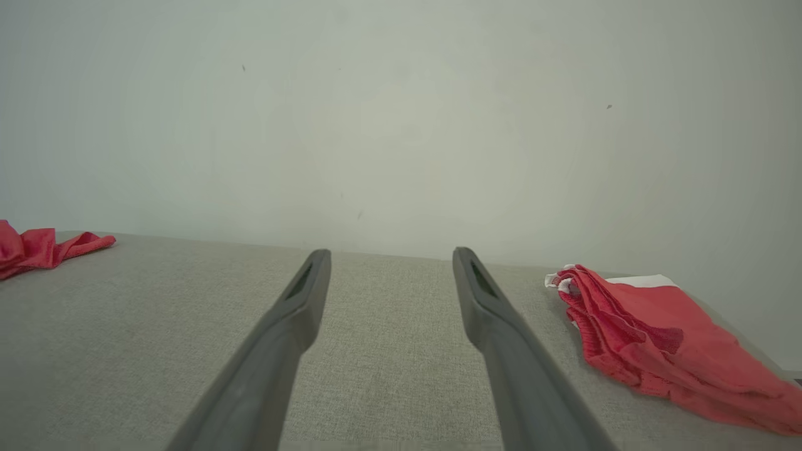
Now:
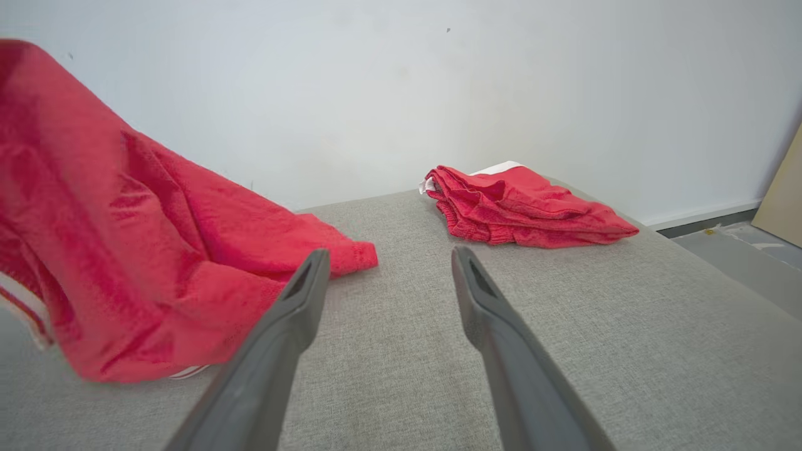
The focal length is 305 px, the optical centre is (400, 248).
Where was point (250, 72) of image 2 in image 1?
[397, 116]
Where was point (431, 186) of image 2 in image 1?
[565, 288]
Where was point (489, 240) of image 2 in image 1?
[634, 387]
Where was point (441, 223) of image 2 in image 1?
[568, 335]
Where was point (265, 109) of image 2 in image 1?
[400, 152]
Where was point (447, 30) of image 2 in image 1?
[610, 109]
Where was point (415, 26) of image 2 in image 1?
[575, 100]
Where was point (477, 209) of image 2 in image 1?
[632, 348]
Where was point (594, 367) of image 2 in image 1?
out of view
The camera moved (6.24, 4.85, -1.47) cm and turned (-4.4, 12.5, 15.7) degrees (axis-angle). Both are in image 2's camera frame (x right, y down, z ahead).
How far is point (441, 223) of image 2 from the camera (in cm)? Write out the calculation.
Same point in image 1: (568, 335)
Lens distortion: small
With the camera's turn undone = (568, 335) rotated by (4.4, -12.5, -15.7) degrees = (501, 269)
Shift in x = 501 - 441 = 60 px
Pixels from centre = 501 - 400 = 101 px
Depth = (focal length * move right - pixels from centre * move ahead) / shift = (305 * 6.24 - 101 * (-1.47)) / 60 = (1903.2 - (-148.47)) / 60 = 2051.67 / 60 = 34.2 cm
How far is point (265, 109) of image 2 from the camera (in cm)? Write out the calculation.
Same point in image 1: (400, 152)
Lens distortion: small
With the camera's turn undone = (400, 152) rotated by (4.4, -12.5, -15.7) degrees = (301, 135)
Shift in x = 301 - 265 = 36 px
Pixels from centre = 301 - 400 = -99 px
Depth = (focal length * move right - pixels from centre * move ahead) / shift = (305 * 6.24 - (-99) * (-1.47)) / 36 = (1903.2 - 145.53) / 36 = 1757.67 / 36 = 48.8 cm
